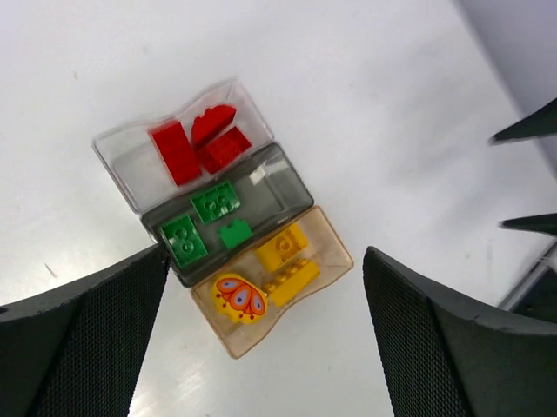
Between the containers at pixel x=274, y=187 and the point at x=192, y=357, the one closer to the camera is the point at x=192, y=357.
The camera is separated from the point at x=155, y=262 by 0.134 metres.
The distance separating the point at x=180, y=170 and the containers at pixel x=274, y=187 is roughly 0.117 metres.
